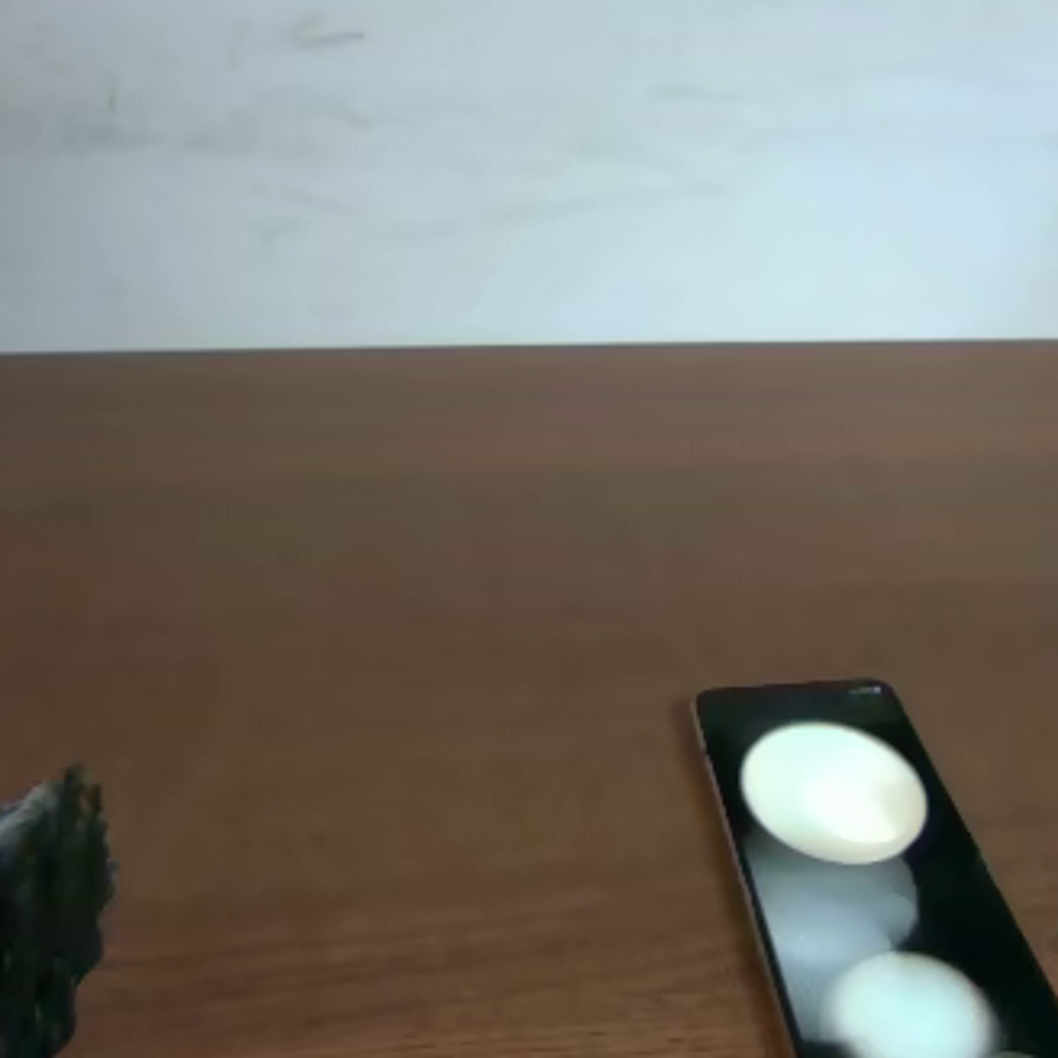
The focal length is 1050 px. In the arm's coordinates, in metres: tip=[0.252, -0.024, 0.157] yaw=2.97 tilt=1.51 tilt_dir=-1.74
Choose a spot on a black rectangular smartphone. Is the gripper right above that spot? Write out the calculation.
Black rectangular smartphone: at (872, 917)
Where the gripper would land: below the picture
Error right in the picture ≈ 0.076 m
Error up in the picture ≈ 0.125 m
Picture right, in the arm's axes = (cos(yaw), sin(yaw)) = (cos(2.97), sin(2.97)) = (-0.985, 0.171)
Picture up, in the arm's axes = (-sin(yaw), cos(yaw)) = (-0.171, -0.985)
Move = error right × picture right + error up × picture up = 0.076 × (-0.985, 0.171) + 0.125 × (-0.171, -0.985) = (-0.096, -0.110) m
New position = tip + move = (0.252, -0.024) + (-0.096, -0.110) = (0.156, -0.134) m
Distance to move = √((-0.096)² + (-0.110)²) = 0.146 m
Lined up (within 0.02 m)? 0.146 ≥ 0.02, so no
